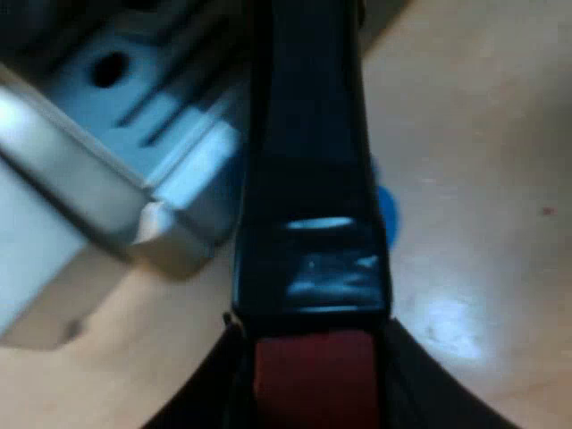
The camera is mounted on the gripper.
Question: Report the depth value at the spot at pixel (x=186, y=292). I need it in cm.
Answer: about 27.6 centimetres

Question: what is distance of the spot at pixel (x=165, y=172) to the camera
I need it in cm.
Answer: about 23.9 centimetres

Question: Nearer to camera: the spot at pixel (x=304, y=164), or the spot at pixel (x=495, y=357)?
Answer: the spot at pixel (x=304, y=164)

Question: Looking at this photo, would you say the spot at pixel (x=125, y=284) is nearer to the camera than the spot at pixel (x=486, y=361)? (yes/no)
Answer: no

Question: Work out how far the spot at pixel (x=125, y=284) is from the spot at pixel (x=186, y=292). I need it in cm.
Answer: about 3.3 centimetres

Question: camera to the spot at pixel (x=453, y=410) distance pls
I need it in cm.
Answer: about 7.7 centimetres

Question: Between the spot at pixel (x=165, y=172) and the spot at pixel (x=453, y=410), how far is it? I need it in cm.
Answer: about 18.8 centimetres

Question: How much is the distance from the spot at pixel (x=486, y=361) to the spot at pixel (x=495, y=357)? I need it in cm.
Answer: about 0.4 centimetres

